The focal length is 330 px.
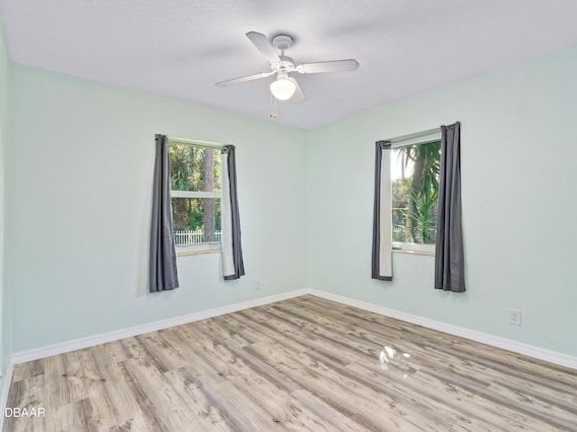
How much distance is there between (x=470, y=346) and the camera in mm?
2944

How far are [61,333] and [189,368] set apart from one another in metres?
1.29

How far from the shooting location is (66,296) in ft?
9.63

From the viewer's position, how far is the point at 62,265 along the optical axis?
2918 mm

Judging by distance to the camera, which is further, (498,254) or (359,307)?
(359,307)

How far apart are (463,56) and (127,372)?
3695mm

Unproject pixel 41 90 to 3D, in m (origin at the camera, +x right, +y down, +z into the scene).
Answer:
(-2.14, -1.09, 2.82)

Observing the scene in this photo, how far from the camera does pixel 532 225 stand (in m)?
2.73

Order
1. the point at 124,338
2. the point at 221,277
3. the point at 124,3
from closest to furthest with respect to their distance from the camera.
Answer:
1. the point at 124,3
2. the point at 124,338
3. the point at 221,277

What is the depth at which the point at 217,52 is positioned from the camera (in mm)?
2586

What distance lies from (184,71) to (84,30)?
80 cm

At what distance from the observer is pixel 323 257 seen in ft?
15.3

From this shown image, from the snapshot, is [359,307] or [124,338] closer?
[124,338]

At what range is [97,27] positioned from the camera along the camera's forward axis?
7.38 feet

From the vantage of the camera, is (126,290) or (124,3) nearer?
(124,3)

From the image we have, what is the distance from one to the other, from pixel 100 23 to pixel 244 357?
2.72m

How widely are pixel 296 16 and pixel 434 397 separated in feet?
8.75

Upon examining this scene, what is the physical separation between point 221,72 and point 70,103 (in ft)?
4.62

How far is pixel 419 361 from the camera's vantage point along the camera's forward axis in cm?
265

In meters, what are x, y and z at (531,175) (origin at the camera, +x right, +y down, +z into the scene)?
(2.05, -0.34, 2.74)

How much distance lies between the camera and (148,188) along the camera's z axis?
342 cm

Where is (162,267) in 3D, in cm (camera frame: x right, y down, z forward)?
(-133, 54, 342)

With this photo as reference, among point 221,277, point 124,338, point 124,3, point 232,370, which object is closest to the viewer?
point 124,3
